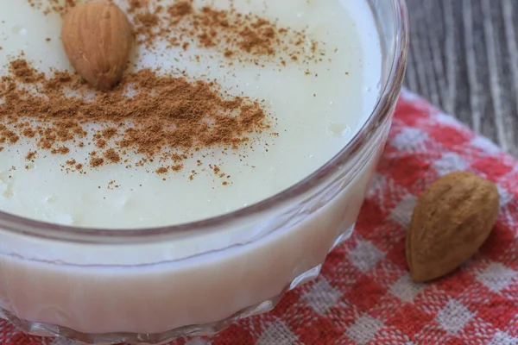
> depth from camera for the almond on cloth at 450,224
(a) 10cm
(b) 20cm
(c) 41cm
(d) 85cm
b
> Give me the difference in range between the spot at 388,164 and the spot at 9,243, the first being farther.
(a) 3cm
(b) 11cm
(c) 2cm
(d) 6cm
d
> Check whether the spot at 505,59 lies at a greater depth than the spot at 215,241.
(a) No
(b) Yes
b
